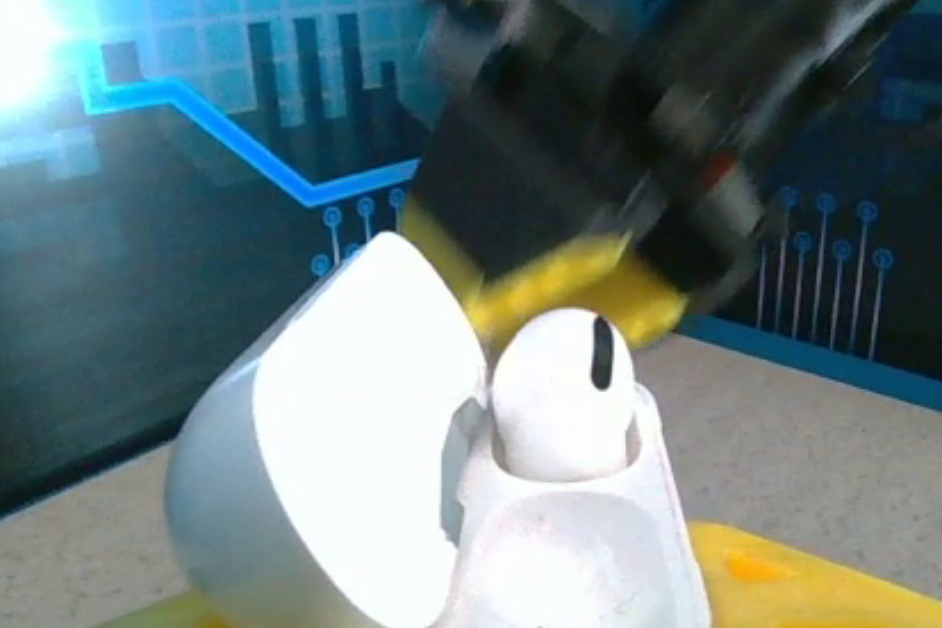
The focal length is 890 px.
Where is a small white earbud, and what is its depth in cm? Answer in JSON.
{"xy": [565, 372], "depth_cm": 8.5}
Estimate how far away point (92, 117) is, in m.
0.60
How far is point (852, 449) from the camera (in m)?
0.64
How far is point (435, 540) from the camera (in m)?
0.07
